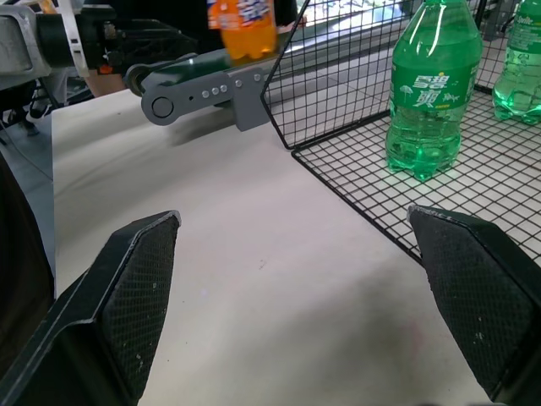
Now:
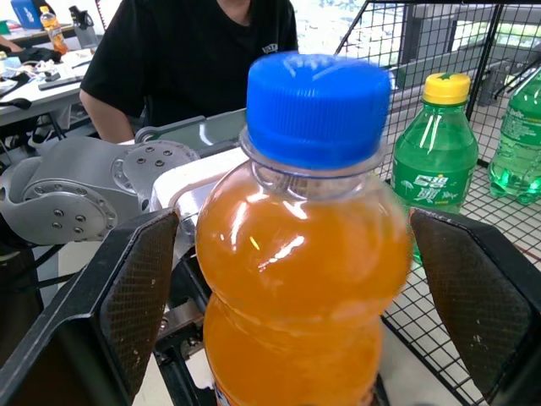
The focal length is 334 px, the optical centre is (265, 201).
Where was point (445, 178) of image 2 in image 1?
[446, 77]
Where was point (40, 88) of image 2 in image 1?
hidden
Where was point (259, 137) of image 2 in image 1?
moved
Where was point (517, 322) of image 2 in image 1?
on the gripper
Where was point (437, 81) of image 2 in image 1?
out of view
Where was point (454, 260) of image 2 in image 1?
on the gripper
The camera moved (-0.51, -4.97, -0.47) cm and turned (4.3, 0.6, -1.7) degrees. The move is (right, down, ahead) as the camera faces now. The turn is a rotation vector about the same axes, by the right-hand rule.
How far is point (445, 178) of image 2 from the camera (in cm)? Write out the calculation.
In image 1: (446, 77)
Lens distortion: small
With the camera's turn undone = (446, 77) rotated by (-4.3, -0.6, 1.7) degrees = (440, 111)
Shift in y = 111 − 178 = -67 px
Pixels from centre = 111 − 201 = -90 px
Depth = (focal length × move down − pixels from centre × move ahead) / shift = (334 × (-4.97) − (-90) × (-0.47)) / (-67) = (-1659.98 − 42.3) / (-67) = -1702.28 / (-67) = 25.4 cm
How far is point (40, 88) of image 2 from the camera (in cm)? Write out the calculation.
In image 1: hidden, so can't triangulate
Depth by eye ≈ 122.0 cm
